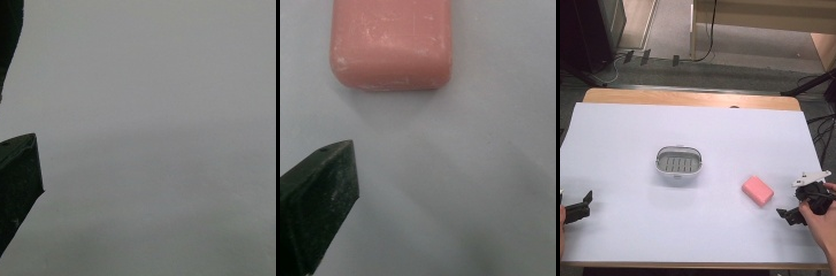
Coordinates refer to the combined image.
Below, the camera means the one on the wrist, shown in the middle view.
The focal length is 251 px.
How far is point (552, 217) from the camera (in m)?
0.12
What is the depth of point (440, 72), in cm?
10.7
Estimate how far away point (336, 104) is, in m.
0.12
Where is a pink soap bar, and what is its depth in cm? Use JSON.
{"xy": [390, 44], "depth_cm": 10.1}
